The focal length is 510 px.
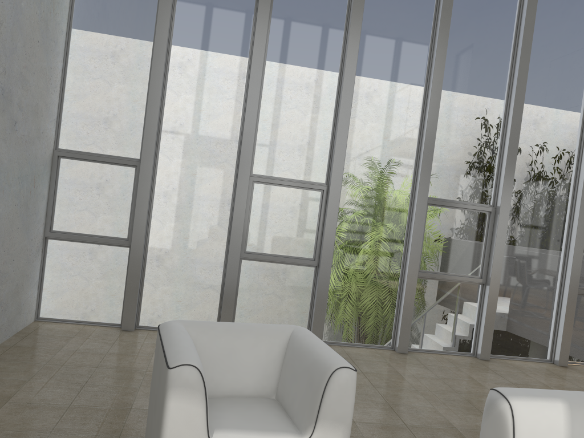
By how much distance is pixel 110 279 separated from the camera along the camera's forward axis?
4.85 meters

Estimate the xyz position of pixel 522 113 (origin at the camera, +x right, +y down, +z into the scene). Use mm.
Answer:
(2398, -1103, 5271)

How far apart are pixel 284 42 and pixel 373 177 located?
5.27 feet

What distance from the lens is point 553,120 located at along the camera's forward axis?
545cm

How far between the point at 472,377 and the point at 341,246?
5.67 feet

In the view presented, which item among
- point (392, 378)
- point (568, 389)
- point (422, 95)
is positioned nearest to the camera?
point (392, 378)

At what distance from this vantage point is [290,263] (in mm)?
5093

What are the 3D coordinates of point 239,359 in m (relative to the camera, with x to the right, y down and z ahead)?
(-0.26, 0.71, 2.55)

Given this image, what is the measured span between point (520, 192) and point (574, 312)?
4.66ft

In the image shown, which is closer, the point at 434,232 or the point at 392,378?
the point at 392,378

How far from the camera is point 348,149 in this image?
5135 millimetres

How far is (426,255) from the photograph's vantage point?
5.31 metres

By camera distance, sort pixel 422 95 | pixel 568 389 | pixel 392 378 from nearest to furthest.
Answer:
pixel 392 378, pixel 568 389, pixel 422 95

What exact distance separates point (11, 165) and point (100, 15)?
5.93ft

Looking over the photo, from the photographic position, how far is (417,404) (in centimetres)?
380

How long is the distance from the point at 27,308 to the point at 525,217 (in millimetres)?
5029

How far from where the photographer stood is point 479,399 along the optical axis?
4.07 m

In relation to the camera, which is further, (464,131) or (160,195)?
(464,131)

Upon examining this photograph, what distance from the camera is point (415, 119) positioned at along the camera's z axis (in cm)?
523

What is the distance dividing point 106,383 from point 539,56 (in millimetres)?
5216

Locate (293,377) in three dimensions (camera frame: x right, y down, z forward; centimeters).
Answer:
(1, 77, 244)

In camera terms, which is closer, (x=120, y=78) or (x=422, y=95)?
(x=120, y=78)

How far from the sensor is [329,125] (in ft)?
16.7
